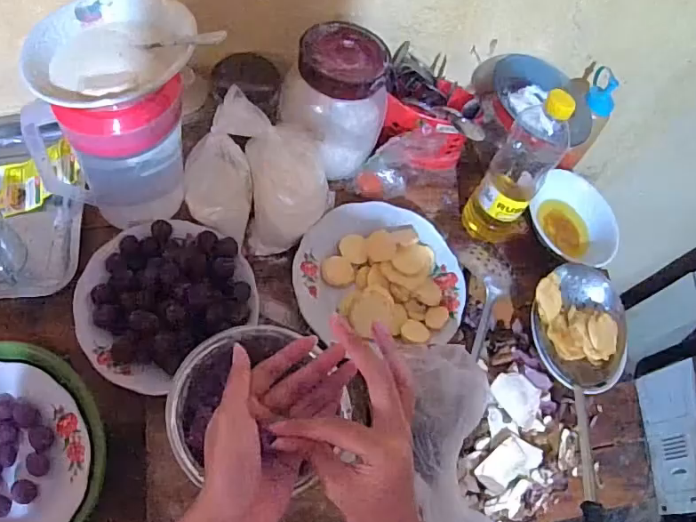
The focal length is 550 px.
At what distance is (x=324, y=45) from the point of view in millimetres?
584

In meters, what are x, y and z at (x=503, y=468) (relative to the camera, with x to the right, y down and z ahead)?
(0.192, 0.234, 0.596)

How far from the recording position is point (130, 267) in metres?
0.595

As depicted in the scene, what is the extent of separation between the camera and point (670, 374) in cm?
143.2

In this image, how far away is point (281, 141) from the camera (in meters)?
0.602

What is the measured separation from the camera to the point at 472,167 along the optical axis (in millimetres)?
772

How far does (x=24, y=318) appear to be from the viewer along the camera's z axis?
23.03 inches

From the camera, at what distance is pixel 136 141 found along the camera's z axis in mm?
515

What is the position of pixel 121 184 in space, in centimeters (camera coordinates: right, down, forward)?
(-24.8, -9.2, 57.3)

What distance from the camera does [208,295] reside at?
0.595 meters

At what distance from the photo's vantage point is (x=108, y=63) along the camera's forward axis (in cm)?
44.8

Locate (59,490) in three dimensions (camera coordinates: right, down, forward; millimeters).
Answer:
(-285, 227, 458)
